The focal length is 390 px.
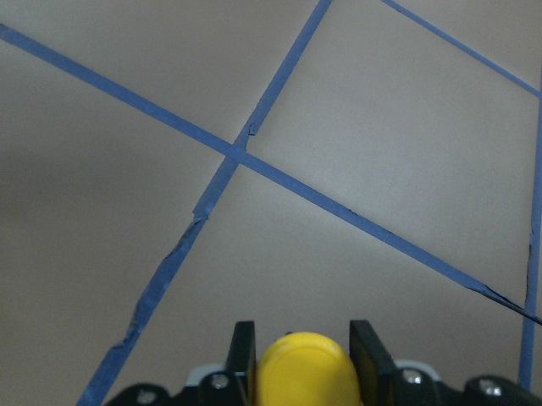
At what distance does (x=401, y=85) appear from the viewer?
34.0 centimetres

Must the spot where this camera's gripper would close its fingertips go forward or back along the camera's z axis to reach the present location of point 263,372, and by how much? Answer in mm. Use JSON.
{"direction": "back", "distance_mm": 22}

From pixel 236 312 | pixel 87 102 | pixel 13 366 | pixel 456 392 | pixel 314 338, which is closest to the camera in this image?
pixel 456 392

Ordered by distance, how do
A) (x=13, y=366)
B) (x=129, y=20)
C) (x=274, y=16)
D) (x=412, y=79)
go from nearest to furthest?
1. (x=13, y=366)
2. (x=129, y=20)
3. (x=274, y=16)
4. (x=412, y=79)

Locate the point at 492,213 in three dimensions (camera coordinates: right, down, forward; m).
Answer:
(0.176, 0.008, 0.315)

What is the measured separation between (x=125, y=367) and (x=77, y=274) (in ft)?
0.177

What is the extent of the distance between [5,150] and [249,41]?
0.184 metres

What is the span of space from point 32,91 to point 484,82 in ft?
1.245

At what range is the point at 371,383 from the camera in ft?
0.417

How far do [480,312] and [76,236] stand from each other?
0.265m

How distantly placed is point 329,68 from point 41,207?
23.1 cm

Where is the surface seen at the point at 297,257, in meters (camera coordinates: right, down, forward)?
(0.016, 0.034, 0.248)

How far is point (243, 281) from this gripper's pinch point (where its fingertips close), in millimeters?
77

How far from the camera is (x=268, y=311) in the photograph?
0.229 m

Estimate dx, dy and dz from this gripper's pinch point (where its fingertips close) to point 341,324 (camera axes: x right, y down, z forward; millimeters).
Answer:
(30, 16, 79)

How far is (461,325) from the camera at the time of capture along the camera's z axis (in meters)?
0.265

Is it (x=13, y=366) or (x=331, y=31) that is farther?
(x=331, y=31)

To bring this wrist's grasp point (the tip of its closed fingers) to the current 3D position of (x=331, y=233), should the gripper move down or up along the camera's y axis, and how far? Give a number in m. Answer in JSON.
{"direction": "up", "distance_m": 0.038}

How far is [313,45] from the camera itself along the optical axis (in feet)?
1.066

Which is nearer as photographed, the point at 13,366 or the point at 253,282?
the point at 13,366

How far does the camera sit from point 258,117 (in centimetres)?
28.0

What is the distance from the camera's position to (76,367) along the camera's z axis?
0.189m

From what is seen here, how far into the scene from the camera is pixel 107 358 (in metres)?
0.195

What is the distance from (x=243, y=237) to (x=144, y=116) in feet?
0.329

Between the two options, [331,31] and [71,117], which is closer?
[71,117]

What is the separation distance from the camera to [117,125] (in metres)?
0.244

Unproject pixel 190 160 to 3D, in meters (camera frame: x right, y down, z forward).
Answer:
(-0.052, -0.027, 0.250)
